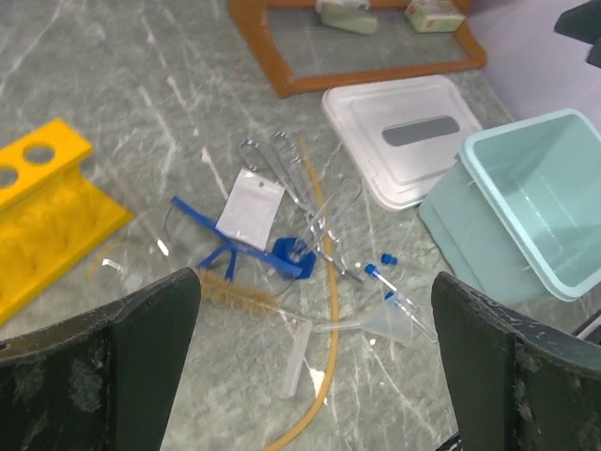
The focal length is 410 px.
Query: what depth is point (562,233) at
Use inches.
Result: ~24.6in.
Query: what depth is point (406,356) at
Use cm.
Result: ~47.0cm.
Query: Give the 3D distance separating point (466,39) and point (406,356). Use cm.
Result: ~67.3cm.
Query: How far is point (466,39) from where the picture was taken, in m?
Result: ~0.811m.
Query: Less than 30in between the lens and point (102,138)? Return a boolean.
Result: True
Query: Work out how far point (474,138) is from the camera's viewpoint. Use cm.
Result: ~45.9cm.
